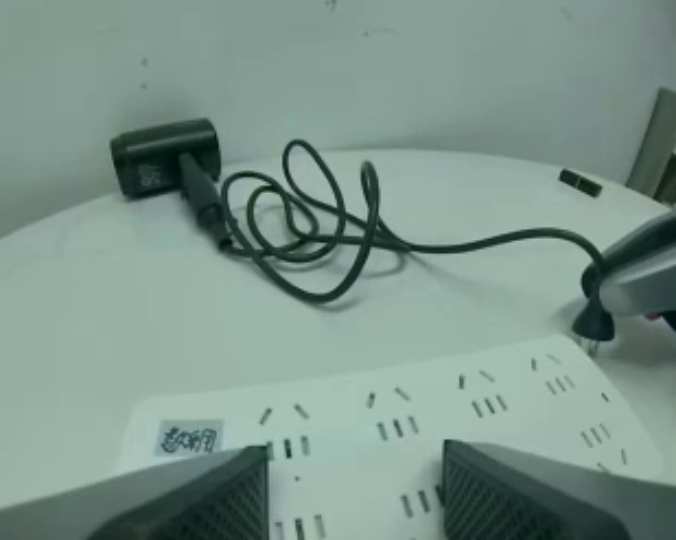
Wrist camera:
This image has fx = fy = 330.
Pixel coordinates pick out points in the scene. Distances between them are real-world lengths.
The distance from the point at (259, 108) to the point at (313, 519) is 454 millimeters.
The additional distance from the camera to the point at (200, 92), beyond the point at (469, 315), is 165 millimeters.
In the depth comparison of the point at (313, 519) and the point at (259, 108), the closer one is the point at (313, 519).
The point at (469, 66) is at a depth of 518 millimeters.
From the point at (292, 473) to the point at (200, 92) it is 428 millimeters.
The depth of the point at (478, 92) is 555 millimeters.
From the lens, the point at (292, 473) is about 99 millimeters away.
